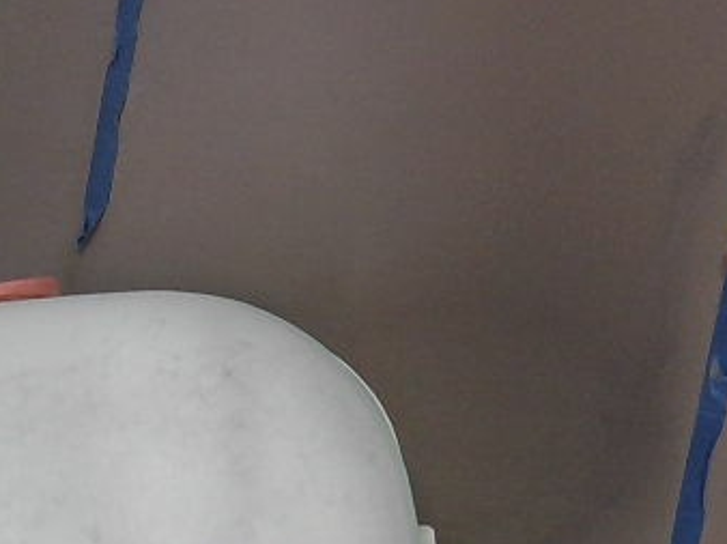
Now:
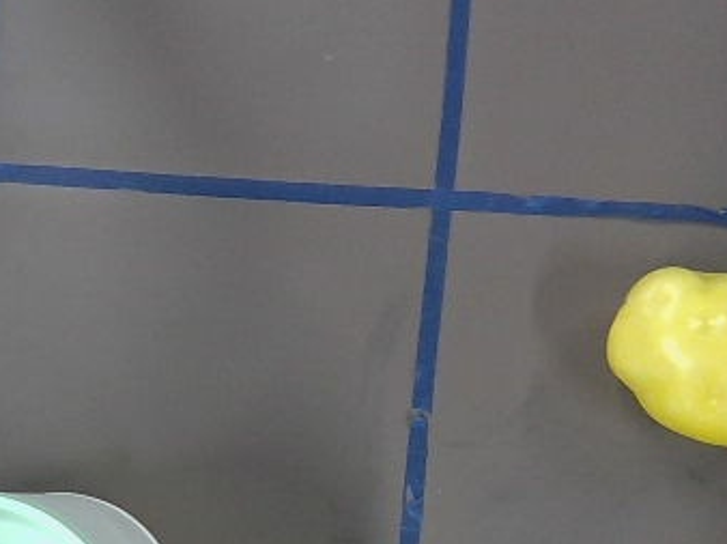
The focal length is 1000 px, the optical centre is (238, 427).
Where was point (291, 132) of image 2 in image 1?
out of view
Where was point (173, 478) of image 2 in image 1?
[393, 322]
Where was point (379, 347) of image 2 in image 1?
[696, 165]
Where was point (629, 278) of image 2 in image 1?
out of view
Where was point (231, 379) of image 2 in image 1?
[484, 196]
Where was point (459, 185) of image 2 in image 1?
out of view
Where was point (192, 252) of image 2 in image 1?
[447, 20]
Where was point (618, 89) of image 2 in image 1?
out of view
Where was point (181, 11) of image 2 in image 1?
out of view
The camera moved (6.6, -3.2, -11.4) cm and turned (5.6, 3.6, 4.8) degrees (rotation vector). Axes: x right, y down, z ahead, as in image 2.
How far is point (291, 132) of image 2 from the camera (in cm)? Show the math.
Same point in image 1: out of view, so can't triangulate
Depth by eye: about 50.5 cm
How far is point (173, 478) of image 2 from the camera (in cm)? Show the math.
Same point in image 1: (393, 322)
Lens distortion: small
Without the rotation = (393, 322) rotated by (-5.6, -3.6, -4.8) degrees = (323, 411)
Parallax in x = 323 - 173 = 150 px
Pixels from centre = 323 - 238 = 85 px
Depth = (focal length * move right - pixels from centre * move ahead) / parallax = (1000 * 6.6 - 85 * (-11.4)) / 150 = (6600 - (-969)) / 150 = 7569 / 150 = 50.5 cm
